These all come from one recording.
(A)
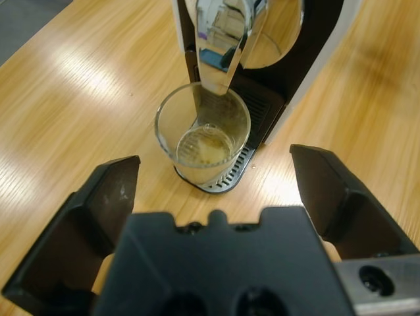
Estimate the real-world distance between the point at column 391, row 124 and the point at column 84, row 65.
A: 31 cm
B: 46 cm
B

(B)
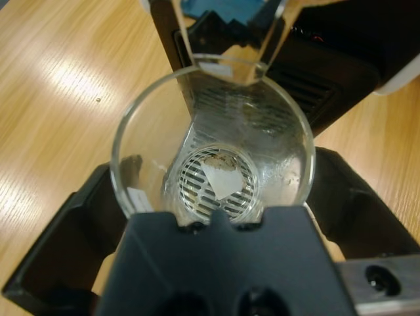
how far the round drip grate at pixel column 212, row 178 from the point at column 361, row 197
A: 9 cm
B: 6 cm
A

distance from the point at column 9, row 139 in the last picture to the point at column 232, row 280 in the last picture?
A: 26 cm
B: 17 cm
A

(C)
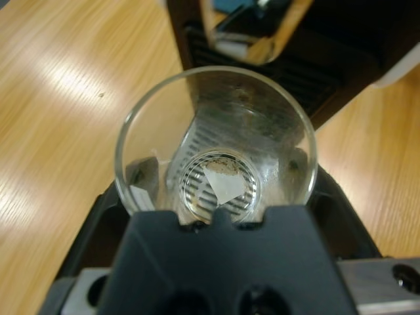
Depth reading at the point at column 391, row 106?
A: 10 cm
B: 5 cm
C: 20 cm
C

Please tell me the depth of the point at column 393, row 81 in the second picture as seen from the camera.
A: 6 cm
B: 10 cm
A

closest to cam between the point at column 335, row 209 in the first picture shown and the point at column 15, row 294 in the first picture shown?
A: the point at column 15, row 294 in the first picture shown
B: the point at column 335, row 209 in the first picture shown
A

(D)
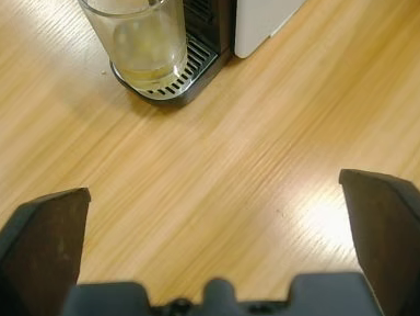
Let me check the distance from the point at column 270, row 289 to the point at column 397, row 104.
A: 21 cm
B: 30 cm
A

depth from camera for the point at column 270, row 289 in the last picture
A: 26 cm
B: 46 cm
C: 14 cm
A

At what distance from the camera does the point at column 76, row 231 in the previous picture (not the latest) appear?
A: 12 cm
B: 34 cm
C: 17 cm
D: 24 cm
C

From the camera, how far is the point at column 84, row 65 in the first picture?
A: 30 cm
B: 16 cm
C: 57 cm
A

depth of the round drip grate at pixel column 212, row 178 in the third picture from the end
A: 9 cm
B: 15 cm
B

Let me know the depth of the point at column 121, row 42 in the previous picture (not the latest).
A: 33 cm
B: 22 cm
B

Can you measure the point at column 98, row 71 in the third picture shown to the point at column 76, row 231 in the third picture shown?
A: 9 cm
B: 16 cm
B

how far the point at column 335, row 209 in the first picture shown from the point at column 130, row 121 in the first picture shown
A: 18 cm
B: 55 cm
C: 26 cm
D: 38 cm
C

